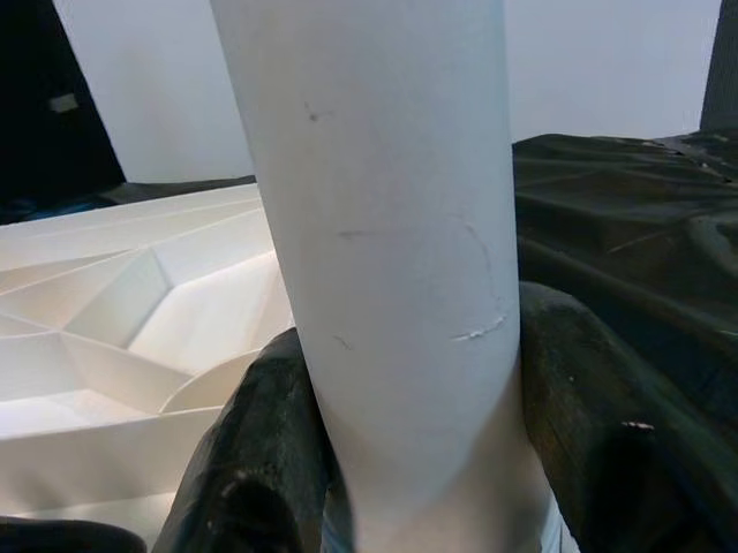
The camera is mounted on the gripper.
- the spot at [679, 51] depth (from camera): 0.477 m
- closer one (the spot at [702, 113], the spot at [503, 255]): the spot at [503, 255]
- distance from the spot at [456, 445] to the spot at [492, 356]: 0.015 m
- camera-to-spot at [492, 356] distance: 0.065 m
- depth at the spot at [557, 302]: 0.072 m
